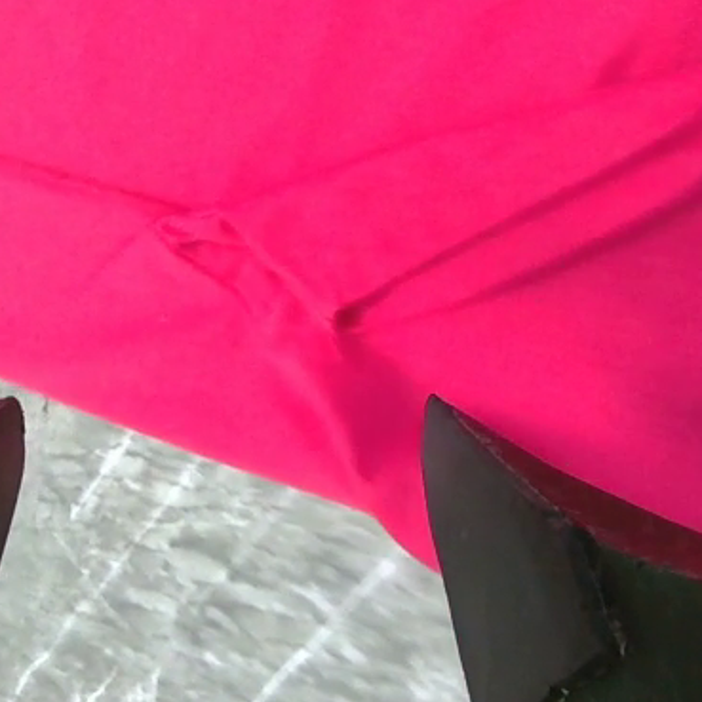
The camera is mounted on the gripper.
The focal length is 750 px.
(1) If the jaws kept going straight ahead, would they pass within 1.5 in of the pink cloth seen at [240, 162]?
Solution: yes
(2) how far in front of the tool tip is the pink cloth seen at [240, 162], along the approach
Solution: 114 mm
